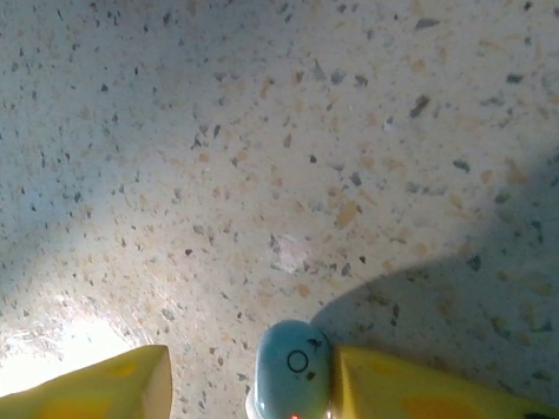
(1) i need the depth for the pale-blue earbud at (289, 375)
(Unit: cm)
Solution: about 8.9 cm
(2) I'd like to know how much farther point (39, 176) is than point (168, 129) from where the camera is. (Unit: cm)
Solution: about 3.2 cm
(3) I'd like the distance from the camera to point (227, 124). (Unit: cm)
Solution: about 10.6 cm
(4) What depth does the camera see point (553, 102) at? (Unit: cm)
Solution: about 7.4 cm
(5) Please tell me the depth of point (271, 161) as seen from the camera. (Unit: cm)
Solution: about 10.1 cm
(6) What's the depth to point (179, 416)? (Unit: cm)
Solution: about 12.6 cm
